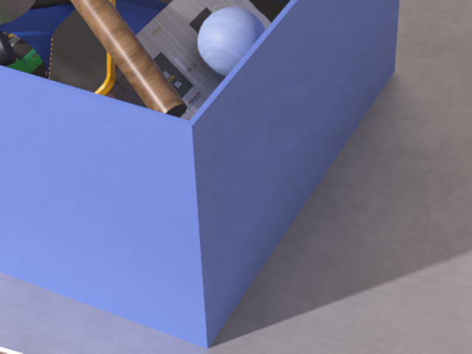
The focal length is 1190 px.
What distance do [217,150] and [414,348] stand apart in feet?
0.754

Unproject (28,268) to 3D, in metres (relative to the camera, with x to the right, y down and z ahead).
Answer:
(-0.169, 0.074, 0.968)

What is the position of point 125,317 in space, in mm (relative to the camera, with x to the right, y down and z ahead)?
(-88, 112, 947)

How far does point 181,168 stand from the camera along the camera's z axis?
808 mm

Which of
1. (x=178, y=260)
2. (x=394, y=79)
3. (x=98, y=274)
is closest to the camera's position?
(x=178, y=260)

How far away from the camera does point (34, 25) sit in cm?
113.2

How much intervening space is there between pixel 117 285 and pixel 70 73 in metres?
0.178

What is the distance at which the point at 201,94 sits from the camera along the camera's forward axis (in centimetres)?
95.8

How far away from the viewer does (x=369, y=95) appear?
1.132 meters

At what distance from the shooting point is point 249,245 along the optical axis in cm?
94.3

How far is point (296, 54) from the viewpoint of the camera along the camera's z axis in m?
0.919

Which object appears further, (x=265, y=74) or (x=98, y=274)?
(x=98, y=274)

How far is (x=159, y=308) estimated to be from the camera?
91.8 centimetres

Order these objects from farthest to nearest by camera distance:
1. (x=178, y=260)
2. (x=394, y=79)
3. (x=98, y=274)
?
(x=394, y=79)
(x=98, y=274)
(x=178, y=260)

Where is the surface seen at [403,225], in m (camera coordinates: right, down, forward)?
(0.144, 0.041, 1.019)

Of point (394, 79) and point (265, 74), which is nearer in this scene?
point (265, 74)

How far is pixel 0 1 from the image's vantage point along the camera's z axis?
3.524ft

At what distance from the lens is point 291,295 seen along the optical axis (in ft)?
3.155

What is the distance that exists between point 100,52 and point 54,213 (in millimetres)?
135

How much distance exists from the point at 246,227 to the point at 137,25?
0.404 m

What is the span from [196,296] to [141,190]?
0.323ft

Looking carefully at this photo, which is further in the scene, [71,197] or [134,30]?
[134,30]

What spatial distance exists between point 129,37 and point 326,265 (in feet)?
0.823
